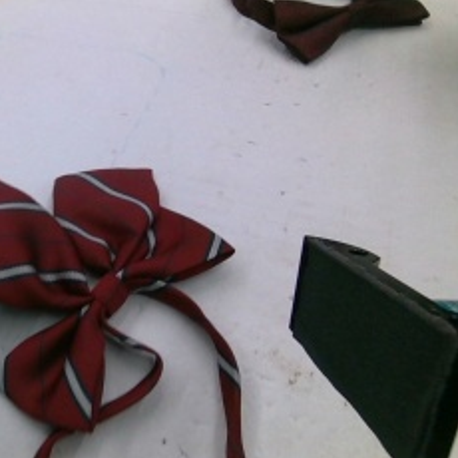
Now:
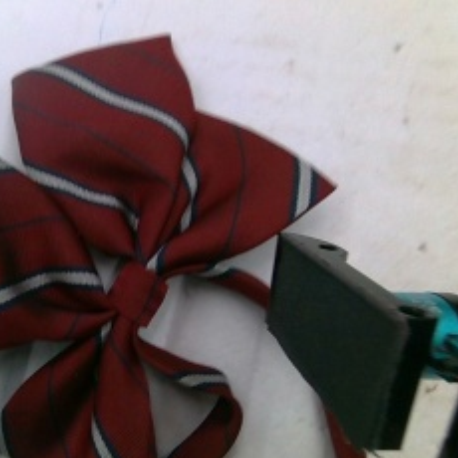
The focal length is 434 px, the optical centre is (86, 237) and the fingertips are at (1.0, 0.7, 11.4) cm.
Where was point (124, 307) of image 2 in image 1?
[98, 294]
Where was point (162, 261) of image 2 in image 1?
[126, 273]
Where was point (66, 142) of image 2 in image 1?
[81, 208]
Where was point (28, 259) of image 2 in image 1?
[45, 260]
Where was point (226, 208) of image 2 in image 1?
[168, 253]
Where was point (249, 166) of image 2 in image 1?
[186, 234]
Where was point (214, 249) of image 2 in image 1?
[157, 272]
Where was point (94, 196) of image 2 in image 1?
[92, 237]
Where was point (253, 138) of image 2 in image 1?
[191, 222]
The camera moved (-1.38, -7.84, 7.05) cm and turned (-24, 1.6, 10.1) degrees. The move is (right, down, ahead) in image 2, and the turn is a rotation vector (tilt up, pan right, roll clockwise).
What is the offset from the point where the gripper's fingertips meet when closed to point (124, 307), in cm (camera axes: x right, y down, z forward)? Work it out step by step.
In image 1: (98, 294)
Lens distortion: small
Without the rotation = (98, 294) rotated by (24, -1.6, -10.1) degrees = (80, 107)
Shift in y = 107 - 307 = -200 px
Pixels from centre = 107 - 237 = -130 px
Depth = (focal length × move down - pixels from centre × move ahead) / shift = (434 × (-7.84) - (-130) × 7.05) / (-200) = (-3402.56 - (-916.5)) / (-200) = -2486.06 / (-200) = 12.4 cm
Right of the camera = (x - centre x) × depth / focal length = (124 - 86) × 12.4 / 434 = 1.1 cm
Down from the camera = (y - centre y) × depth / focal length = (307 - 237) × 12.4 / 434 = 2.0 cm
From the fingertips = (right, down, depth) - fingertips = (1.1, 2.0, 12.4) - (1.0, 0.7, 11.4) = (0.1, 1.3, 1.0) cm
Between the fingers? maybe
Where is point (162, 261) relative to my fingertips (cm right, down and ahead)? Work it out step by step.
In image 1: (126, 273)
Lens distortion: small
Without the rotation = (126, 273) rotated by (24, -1.6, -10.1) degrees = (105, 79)
Shift in y = 79 - 261 = -182 px
Pixels from centre = 79 - 237 = -158 px
Depth = (focal length × move down - pixels from centre × move ahead) / shift = (434 × (-7.84) - (-158) × 7.05) / (-182) = (-3402.56 - (-1113.9)) / (-182) = -2288.66 / (-182) = 12.6 cm
Right of the camera = (x - centre x) × depth / focal length = (162 - 86) × 12.6 / 434 = 2.2 cm
Down from the camera = (y - centre y) × depth / focal length = (261 - 237) × 12.6 / 434 = 0.7 cm
From the fingertips = (right, down, depth) - fingertips = (2.2, 0.7, 12.6) - (1.0, 0.7, 11.4) = (1.2, 0.0, 1.2) cm
Between the fingers? maybe
